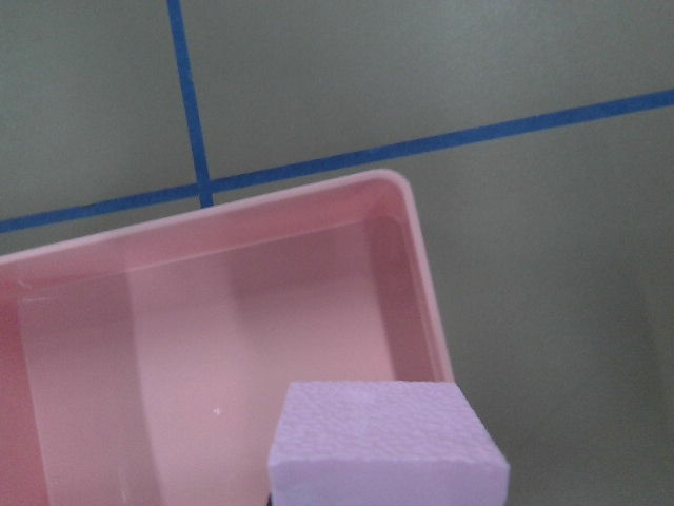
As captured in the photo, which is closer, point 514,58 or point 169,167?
point 514,58

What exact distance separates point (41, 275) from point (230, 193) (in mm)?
135

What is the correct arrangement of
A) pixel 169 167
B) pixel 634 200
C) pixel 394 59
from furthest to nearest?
1. pixel 169 167
2. pixel 394 59
3. pixel 634 200

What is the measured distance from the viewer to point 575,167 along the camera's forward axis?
1.032 ft

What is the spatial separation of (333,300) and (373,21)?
0.20m

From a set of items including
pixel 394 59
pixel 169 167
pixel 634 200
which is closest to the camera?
pixel 634 200

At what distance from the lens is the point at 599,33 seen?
314 mm

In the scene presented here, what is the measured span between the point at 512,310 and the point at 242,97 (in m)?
0.24

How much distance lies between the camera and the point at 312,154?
13.54 inches

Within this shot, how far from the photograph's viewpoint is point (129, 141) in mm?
368

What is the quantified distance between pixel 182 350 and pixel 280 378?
0.08 meters

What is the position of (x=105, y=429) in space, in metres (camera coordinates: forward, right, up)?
(0.364, -0.174, -0.134)

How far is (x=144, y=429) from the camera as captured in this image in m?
0.36

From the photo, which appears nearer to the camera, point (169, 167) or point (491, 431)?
point (491, 431)

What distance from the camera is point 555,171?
0.32m

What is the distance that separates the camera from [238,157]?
1.159 ft

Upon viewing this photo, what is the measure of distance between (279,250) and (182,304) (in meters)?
0.08

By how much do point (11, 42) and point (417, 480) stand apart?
1.497 feet

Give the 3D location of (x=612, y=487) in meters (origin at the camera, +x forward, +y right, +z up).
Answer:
(0.307, 0.175, -0.150)

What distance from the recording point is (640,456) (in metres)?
0.30

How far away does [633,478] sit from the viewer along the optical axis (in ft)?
1.00

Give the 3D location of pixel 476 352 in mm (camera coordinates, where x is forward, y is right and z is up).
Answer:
(322, 92, -67)
